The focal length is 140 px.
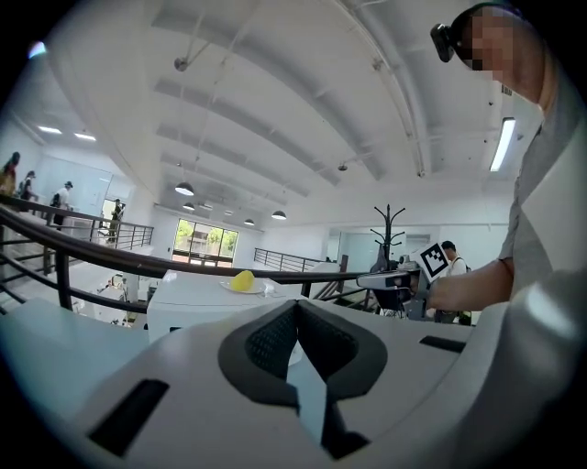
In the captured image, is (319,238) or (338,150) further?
(319,238)

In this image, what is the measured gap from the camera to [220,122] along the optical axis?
2.455 m

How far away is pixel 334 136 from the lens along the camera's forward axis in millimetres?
2534

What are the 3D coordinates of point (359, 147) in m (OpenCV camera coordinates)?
(1.456, -1.946, 2.695)

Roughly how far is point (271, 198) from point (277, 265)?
9.655 ft

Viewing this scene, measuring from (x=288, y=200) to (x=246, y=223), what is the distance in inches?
90.51

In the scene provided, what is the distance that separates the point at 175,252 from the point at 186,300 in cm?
741.7

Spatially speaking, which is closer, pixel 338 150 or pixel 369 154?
pixel 369 154

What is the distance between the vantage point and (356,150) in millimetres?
2668

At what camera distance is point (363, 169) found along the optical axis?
3.169 metres

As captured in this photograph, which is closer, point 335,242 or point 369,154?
point 369,154

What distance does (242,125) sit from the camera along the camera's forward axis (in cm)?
244.2

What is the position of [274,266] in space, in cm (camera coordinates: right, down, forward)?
(-92.9, 145.2, 605.5)

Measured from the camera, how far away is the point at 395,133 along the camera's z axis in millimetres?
1986

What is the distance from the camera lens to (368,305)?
187.5 cm

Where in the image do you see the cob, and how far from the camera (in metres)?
(241, 280), 0.388 metres

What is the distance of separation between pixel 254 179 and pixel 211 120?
250.6 cm

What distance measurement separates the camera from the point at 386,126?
193.9cm
